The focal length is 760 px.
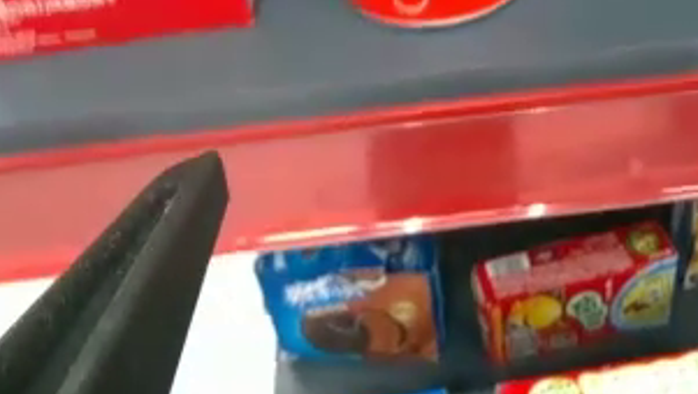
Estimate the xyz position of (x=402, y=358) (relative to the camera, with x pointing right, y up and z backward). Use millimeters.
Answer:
(45, -132, -614)

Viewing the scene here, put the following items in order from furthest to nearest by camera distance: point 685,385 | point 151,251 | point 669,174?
1. point 685,385
2. point 669,174
3. point 151,251

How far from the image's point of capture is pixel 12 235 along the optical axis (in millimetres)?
254

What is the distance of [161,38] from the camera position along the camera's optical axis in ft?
0.86

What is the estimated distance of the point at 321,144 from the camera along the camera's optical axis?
234 millimetres

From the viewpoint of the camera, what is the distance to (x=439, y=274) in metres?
0.63

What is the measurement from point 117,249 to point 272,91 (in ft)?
0.46

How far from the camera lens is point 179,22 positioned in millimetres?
261

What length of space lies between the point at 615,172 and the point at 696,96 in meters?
0.03

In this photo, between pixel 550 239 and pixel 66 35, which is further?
pixel 550 239

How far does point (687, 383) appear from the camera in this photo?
0.48m

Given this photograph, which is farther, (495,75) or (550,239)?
(550,239)

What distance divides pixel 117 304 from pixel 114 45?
0.19 meters

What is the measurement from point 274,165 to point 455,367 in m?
0.41

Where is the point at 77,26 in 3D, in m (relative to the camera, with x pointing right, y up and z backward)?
(-0.086, 0.055, -0.261)

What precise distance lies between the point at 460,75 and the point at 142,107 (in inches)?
3.84

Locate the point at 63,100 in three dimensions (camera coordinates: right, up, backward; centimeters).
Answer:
(-8.7, 3.0, -25.2)

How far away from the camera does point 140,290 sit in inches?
3.90

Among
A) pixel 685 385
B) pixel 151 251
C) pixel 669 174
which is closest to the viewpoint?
pixel 151 251

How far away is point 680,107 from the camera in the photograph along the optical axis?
22.0cm

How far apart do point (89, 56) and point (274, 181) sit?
0.08m

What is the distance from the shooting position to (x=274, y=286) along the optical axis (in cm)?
58.6

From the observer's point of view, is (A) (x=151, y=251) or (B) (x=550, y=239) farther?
(B) (x=550, y=239)
